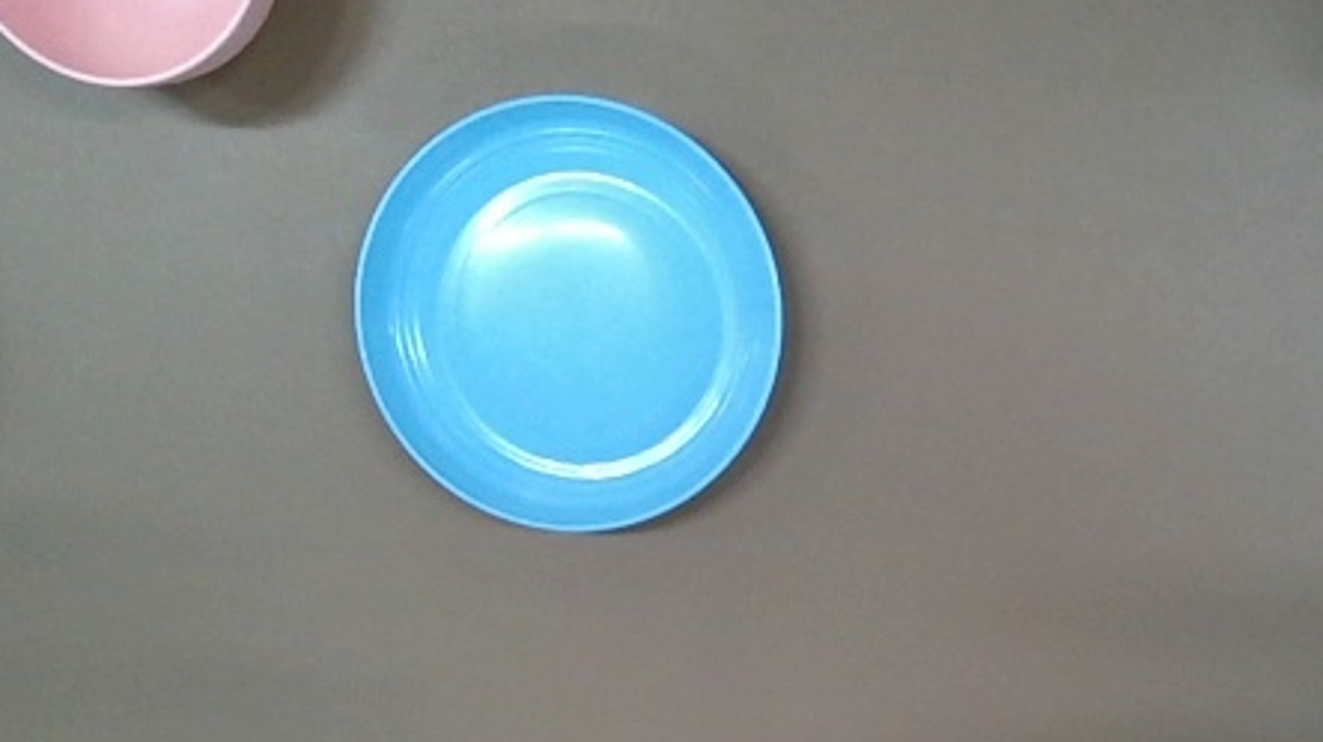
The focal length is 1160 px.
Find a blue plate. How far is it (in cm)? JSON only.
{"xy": [567, 311], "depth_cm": 54.9}
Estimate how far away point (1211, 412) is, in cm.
55.2
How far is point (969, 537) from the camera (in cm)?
56.7
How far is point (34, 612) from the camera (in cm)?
58.8
